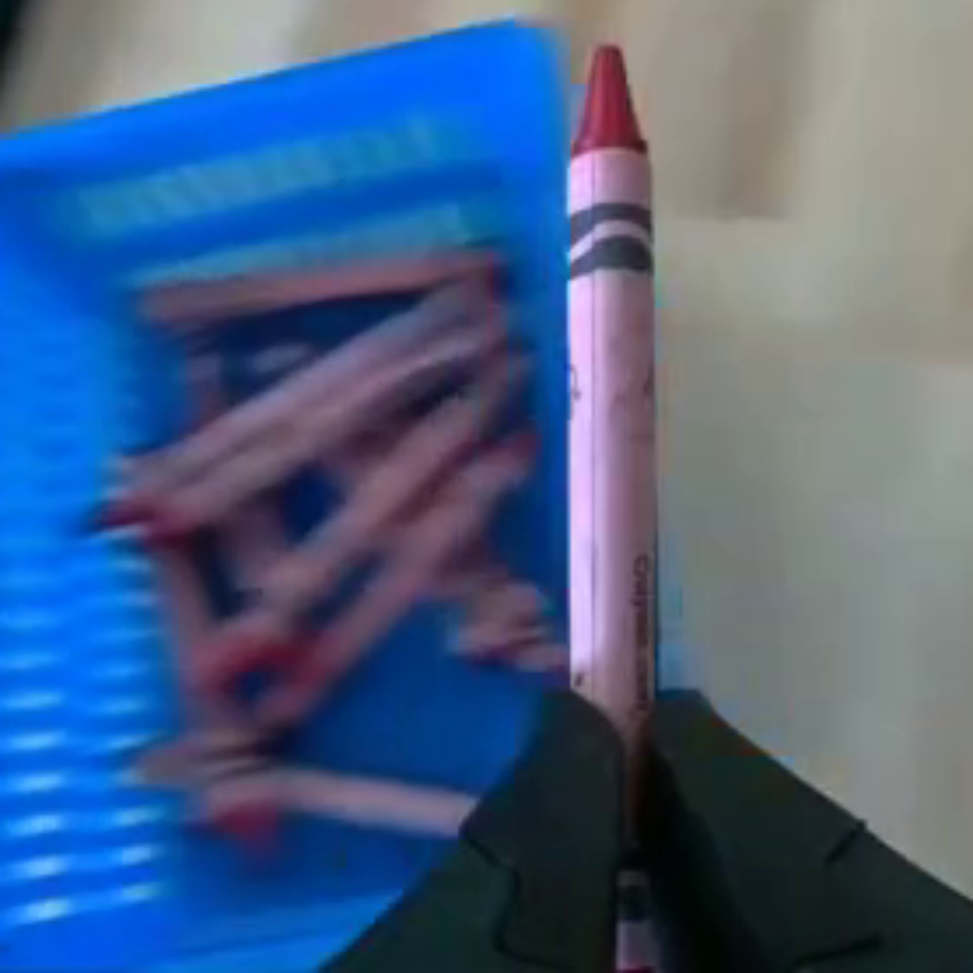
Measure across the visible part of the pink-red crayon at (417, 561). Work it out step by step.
Physical size ≈ 7.4 cm
Opposite edges: (276, 729), (522, 437)
Apparent size = √((522 − 276)² + (729 − 437)²) = 382 px
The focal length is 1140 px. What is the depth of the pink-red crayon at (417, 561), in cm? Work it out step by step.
Distance from the camera = focal length × physical size / apparent size = 1140 × 7.4 / 382 = 22.1 cm
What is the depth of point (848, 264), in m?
0.233
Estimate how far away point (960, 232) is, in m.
0.231
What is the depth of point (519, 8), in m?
0.257
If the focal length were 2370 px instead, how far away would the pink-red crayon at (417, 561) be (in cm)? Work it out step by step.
Distance from the camera = focal length × physical size / apparent size = 2370 × 7.4 / 382 = 45.9 cm
